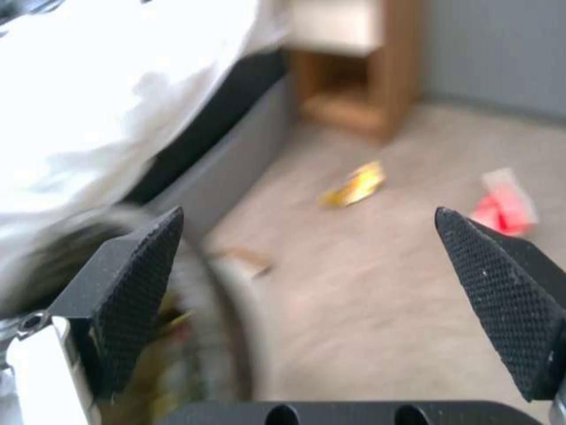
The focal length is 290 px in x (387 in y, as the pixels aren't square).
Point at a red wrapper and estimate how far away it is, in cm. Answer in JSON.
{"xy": [504, 204], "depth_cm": 74.7}
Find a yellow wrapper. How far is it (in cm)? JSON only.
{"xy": [354, 185], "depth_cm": 97.7}
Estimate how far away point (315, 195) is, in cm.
104.0
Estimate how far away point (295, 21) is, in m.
1.07
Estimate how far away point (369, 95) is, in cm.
125.5
